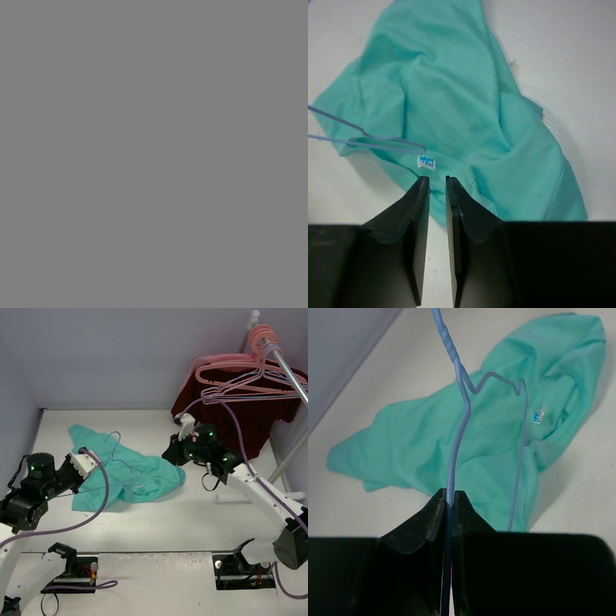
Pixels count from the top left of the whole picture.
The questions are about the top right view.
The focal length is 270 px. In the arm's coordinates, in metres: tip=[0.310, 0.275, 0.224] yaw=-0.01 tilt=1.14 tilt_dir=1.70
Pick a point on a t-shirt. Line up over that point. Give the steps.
T-shirt: at (446, 85)
Where the gripper would land: (488, 202)
Offset right in the picture ≈ -0.052 m
Offset up in the picture ≈ 0.169 m
Picture right, in the arm's axes = (cos(yaw), sin(yaw)) = (cos(-0.01), sin(-0.01)) = (1.000, -0.010)
Picture up, in the arm's axes = (-sin(yaw), cos(yaw)) = (0.010, 1.000)
Move = offset right × picture right + offset up × picture up = -0.052 × (1.000, -0.010) + 0.169 × (0.010, 1.000) = (-0.050, 0.170) m
Goal = tip + move = (0.310, 0.275) + (-0.050, 0.170) = (0.260, 0.445) m
Length of the move = √((-0.050)² + 0.170²) = 0.177 m
Lined up before the move (within 0.02 m)? 0.177 ≥ 0.02, so no
